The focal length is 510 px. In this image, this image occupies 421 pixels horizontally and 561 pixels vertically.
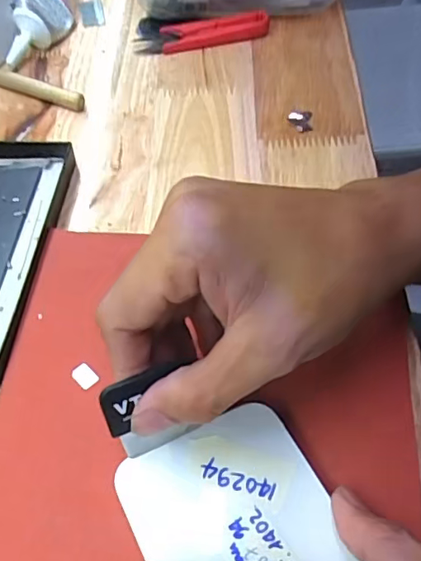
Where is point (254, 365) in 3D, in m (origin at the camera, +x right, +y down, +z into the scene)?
(0.015, 0.031, 0.179)

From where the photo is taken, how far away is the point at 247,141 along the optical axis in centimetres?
36.8

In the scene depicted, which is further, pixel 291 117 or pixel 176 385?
pixel 291 117

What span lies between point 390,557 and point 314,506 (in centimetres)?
3.8

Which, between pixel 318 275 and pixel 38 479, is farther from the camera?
pixel 38 479

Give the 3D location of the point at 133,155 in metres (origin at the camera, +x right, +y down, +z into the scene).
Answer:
(-0.053, -0.080, 0.362)

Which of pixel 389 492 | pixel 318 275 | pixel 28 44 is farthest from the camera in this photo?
pixel 28 44

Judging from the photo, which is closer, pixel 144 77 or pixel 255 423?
pixel 255 423

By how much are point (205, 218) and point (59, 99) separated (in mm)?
265

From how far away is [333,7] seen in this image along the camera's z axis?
0.450 meters

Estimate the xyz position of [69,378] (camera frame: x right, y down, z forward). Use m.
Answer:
(-0.070, 0.049, 0.247)

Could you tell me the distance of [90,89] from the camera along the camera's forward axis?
404mm

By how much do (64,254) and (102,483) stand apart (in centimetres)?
13.7

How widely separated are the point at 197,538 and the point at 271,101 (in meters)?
0.306

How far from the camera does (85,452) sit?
0.223 metres

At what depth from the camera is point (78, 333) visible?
261 millimetres

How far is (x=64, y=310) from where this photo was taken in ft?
0.886

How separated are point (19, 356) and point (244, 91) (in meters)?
0.254

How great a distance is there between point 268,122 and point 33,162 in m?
0.159

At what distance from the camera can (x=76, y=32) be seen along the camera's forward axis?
44.9cm

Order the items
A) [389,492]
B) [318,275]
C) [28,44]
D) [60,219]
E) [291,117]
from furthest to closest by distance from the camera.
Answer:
[28,44] > [291,117] > [60,219] > [389,492] > [318,275]

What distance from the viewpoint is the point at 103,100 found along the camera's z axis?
40.3 centimetres

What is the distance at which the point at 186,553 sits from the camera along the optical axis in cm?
18.5
